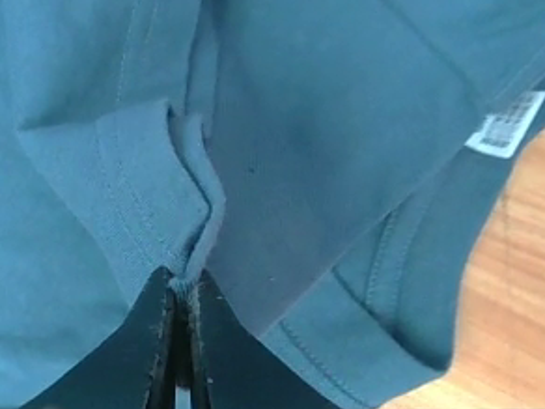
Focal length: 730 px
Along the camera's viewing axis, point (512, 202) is 0.258 metres out.
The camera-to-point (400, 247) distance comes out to 0.253 metres.
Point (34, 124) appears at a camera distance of 0.231 metres.
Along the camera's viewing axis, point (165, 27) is 0.231 metres out.
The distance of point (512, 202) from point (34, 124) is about 0.164 metres.
